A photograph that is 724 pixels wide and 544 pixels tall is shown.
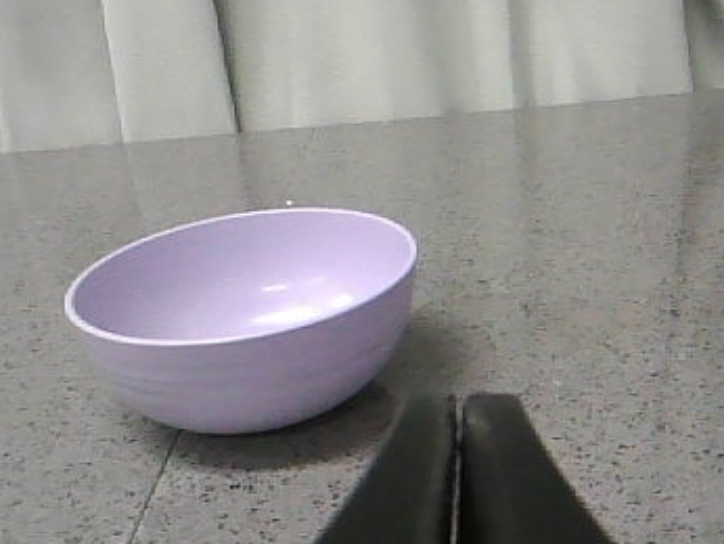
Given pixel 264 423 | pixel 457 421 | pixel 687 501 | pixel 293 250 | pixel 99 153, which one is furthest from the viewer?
pixel 99 153

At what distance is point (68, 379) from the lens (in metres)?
0.473

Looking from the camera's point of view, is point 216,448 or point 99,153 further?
point 99,153

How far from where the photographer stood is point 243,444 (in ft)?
1.313

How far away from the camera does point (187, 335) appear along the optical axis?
453 mm

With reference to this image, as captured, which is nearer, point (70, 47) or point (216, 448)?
point (216, 448)

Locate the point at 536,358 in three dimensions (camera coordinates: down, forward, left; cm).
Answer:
(3.7, 43.4, -7.3)

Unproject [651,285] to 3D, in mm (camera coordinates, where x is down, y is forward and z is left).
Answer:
(7, 490, -138)

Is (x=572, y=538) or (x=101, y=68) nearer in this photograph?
(x=572, y=538)

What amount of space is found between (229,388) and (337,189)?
34.9cm

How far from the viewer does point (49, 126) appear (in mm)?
887

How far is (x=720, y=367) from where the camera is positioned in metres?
0.408

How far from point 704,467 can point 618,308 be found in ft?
0.435

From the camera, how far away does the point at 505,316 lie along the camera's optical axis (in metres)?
0.477

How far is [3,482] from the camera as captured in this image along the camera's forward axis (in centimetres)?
40.2

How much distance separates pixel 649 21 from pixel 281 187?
0.339 meters

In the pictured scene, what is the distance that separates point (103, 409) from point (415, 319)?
14.0 cm

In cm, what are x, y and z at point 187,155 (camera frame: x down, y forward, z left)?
(-9.0, 81.9, 13.4)

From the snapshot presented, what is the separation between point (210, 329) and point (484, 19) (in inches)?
18.67

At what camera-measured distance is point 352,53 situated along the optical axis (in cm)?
85.7

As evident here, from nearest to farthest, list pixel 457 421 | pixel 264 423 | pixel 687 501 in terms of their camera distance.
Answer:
pixel 457 421 < pixel 687 501 < pixel 264 423

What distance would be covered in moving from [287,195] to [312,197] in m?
0.020

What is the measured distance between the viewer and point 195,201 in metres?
0.705
